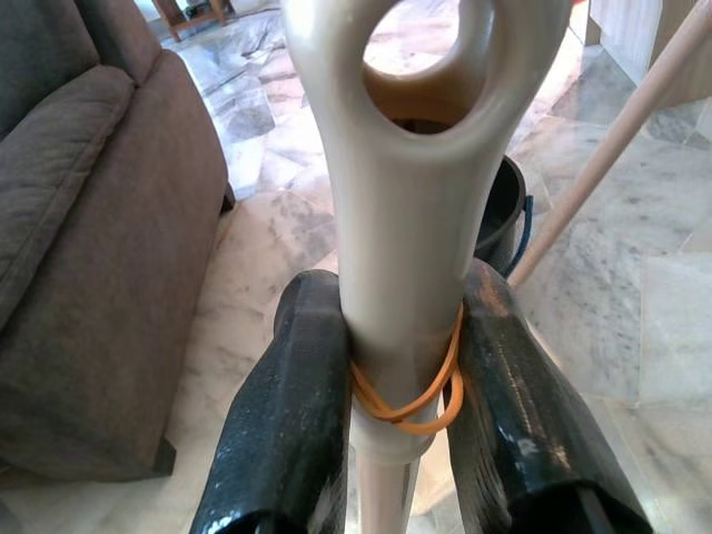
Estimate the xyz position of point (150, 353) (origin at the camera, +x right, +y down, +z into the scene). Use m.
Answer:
(-0.380, 0.159, 0.823)

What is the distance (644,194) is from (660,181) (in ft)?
0.16

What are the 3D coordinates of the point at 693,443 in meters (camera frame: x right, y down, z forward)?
(0.506, 0.270, 0.693)

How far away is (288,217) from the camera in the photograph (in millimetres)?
1300

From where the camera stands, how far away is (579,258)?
952 millimetres

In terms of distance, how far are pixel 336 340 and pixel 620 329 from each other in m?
0.91

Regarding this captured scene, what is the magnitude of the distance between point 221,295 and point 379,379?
115.3 centimetres

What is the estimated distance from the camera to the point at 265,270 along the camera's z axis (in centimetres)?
118.8

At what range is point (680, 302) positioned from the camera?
0.84 meters

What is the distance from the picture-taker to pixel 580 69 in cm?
135.6

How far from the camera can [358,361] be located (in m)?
0.08

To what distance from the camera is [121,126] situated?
34.72 inches

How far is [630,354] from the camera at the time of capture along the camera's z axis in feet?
2.64

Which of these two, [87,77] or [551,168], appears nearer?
[87,77]

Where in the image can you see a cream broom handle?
(402, 224)

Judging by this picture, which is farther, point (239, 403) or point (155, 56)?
point (155, 56)

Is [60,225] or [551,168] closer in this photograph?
[60,225]

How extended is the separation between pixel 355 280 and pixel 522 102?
44mm
